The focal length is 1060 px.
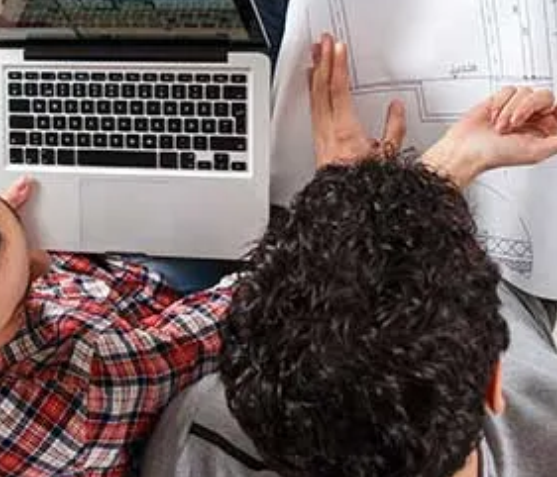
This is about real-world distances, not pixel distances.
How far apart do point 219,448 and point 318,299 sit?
232mm

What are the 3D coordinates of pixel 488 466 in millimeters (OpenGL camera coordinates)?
(140, -151, -724)

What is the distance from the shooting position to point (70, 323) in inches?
34.2

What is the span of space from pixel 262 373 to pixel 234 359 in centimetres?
4

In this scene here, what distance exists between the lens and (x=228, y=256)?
1.05 meters

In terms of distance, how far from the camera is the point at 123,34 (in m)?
0.99

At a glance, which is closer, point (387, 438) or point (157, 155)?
point (387, 438)

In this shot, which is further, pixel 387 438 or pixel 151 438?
pixel 151 438

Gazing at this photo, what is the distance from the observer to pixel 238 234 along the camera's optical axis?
40.6 inches

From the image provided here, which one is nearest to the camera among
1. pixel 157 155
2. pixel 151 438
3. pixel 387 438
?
pixel 387 438

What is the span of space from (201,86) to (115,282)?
0.69 ft

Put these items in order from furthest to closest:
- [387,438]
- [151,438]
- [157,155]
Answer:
[157,155] > [151,438] > [387,438]

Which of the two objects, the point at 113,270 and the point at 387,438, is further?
the point at 113,270

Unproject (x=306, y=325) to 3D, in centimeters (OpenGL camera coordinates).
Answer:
(2, -5, -59)

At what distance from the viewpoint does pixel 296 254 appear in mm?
613

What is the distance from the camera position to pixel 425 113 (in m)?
0.96

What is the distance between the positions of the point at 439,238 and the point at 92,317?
1.33 feet

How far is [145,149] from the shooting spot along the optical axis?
1022mm

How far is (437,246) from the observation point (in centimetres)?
61

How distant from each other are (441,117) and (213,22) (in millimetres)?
224

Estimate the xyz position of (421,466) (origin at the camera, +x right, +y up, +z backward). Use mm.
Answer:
(77, -123, -586)

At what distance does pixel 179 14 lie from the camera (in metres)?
0.94
